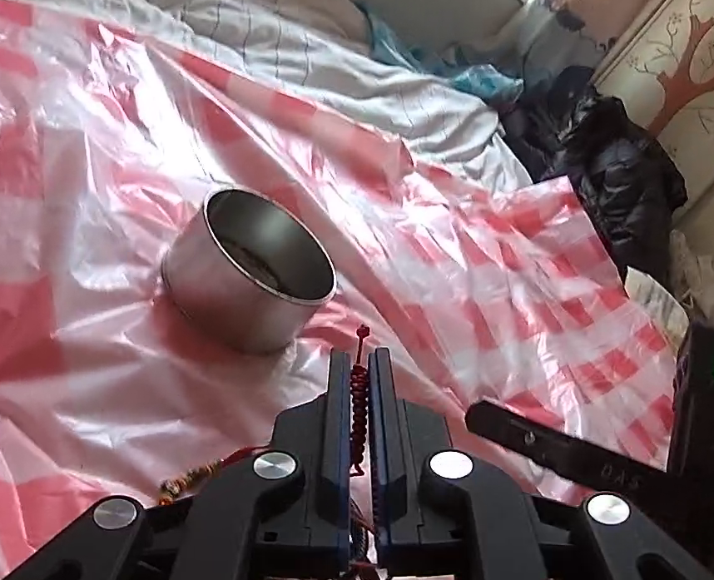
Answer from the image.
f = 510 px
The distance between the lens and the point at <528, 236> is 91.2 cm.
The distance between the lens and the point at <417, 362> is 39.7 cm.
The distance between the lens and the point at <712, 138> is 140.0 cm.
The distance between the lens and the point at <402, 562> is 7.1 cm.
